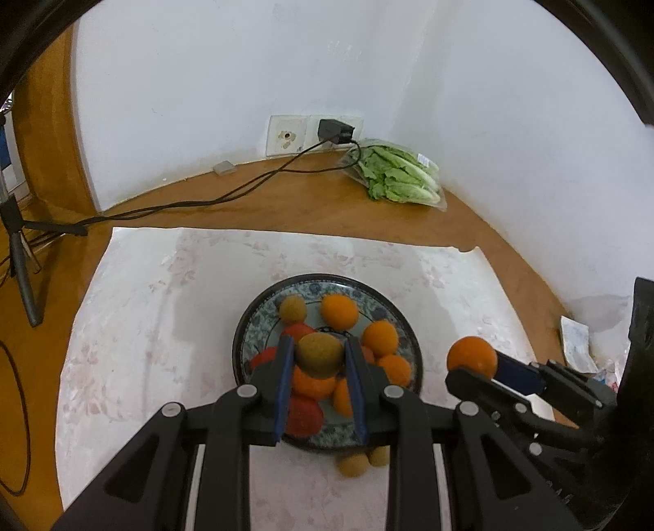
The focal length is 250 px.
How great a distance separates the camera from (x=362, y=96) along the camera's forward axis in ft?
1.548

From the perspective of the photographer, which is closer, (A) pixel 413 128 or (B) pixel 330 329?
(B) pixel 330 329

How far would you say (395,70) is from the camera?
451mm

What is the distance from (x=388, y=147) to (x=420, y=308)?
34.7 centimetres

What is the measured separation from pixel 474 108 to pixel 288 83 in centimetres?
45.3

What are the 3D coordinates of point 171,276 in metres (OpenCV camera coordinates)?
(-0.157, -0.003, 0.239)

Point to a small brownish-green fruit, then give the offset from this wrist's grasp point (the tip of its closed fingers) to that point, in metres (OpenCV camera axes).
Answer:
[319,353], offset (0.001, 0.000, -0.017)

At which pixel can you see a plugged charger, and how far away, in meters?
(335, 130), 0.439 meters

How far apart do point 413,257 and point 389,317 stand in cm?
13.1

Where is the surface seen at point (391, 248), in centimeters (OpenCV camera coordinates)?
(10.5, -4.3, 34.4)

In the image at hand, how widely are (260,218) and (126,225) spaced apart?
0.659ft

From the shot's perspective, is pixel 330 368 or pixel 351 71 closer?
pixel 330 368

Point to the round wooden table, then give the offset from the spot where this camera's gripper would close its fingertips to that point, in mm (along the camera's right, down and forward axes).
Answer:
(286, 204), offset (-46, -148, 239)

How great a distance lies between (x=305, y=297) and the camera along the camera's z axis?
0.831 ft

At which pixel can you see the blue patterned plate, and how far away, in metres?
[262, 304], 0.228 metres

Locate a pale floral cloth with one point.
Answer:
(143, 327)

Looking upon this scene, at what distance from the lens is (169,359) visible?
186 mm

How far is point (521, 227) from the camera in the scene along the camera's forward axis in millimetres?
470

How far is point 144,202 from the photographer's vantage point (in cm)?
31.2

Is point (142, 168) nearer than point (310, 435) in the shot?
No

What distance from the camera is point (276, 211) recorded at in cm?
35.4

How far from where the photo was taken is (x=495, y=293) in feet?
1.113
